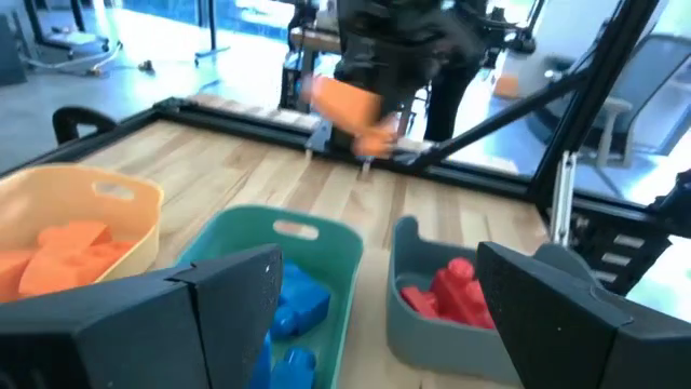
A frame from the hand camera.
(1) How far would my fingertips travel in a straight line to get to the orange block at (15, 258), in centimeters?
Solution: 36.9
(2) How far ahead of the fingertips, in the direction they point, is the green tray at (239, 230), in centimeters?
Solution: 22.5
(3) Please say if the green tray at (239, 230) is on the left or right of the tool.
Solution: left
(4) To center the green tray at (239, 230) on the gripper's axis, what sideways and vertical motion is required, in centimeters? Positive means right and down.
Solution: (-12.3, 9.7)
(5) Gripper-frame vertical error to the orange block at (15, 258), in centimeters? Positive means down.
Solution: 10.2
